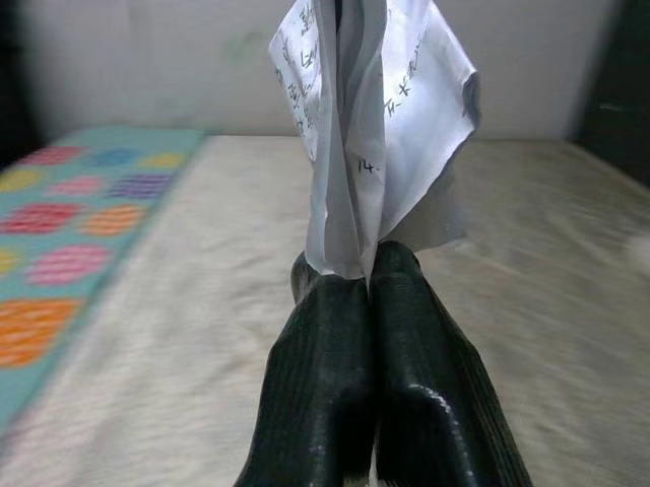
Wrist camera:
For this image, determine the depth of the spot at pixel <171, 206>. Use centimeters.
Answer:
93.9cm.
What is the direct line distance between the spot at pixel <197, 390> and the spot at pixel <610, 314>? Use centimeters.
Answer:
Around 65.8cm, point to point.
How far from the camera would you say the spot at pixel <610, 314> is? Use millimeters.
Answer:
Depth: 678mm.
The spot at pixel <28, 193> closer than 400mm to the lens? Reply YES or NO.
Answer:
NO
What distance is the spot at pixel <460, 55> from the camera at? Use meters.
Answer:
It's 0.092m away.
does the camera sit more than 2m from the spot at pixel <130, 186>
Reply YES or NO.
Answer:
NO
